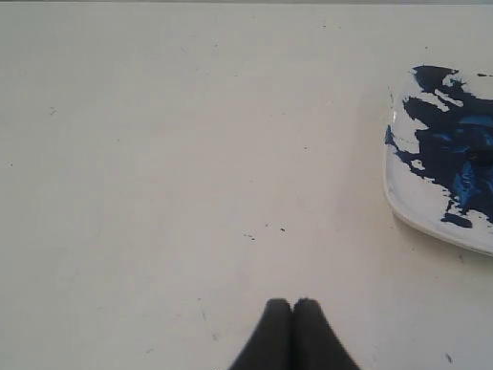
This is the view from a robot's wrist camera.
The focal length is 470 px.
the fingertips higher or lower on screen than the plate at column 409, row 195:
lower
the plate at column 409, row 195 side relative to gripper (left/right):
right
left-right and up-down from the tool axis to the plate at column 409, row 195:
9 cm right; 4 cm down
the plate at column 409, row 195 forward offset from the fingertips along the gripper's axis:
22 cm
